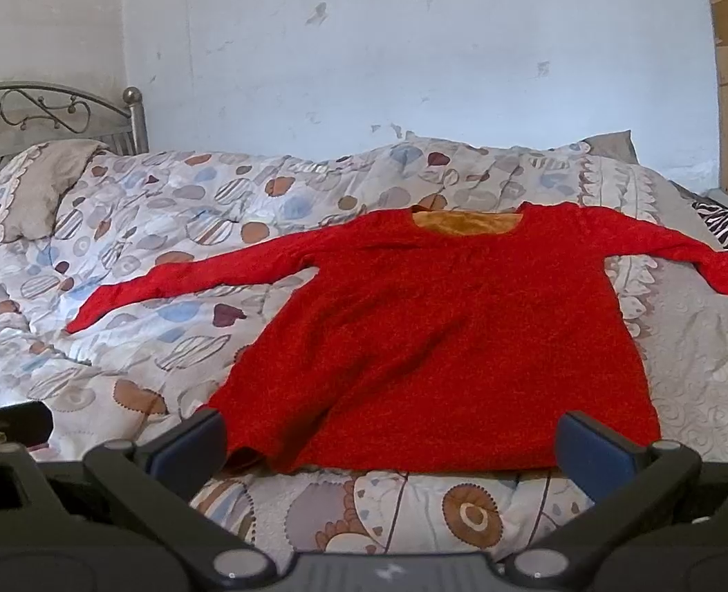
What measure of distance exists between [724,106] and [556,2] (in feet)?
2.127

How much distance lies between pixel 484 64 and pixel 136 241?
1.268 metres

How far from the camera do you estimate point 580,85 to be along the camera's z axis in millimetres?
1477

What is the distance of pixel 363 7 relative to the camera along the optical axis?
5.304 ft

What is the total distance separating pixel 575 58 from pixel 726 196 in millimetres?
659

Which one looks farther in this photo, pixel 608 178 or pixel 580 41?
pixel 580 41

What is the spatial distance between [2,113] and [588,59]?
6.629 ft

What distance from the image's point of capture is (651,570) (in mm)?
48

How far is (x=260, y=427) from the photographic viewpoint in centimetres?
34.0

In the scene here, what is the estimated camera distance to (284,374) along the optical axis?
0.410 metres

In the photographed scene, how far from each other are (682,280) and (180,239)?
2.504 feet

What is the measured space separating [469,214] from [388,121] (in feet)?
3.622

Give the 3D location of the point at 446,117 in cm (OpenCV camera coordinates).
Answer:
(28.0, -60.9, 166.9)

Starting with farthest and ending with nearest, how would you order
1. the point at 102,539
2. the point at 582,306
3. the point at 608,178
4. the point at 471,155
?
the point at 471,155, the point at 608,178, the point at 582,306, the point at 102,539

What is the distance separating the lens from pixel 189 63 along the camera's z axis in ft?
6.267

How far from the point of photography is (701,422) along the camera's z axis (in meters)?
0.275

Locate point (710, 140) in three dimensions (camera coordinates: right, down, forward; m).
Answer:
(1.148, -0.522, 1.370)

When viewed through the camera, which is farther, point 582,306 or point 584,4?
point 584,4

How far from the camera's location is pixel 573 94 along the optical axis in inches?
58.87

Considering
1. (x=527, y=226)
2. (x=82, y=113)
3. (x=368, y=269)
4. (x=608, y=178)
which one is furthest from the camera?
(x=82, y=113)

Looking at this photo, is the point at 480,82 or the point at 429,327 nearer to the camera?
the point at 429,327

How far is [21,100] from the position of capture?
57.95 inches

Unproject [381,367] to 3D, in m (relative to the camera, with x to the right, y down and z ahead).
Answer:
(0.013, 0.054, 0.387)
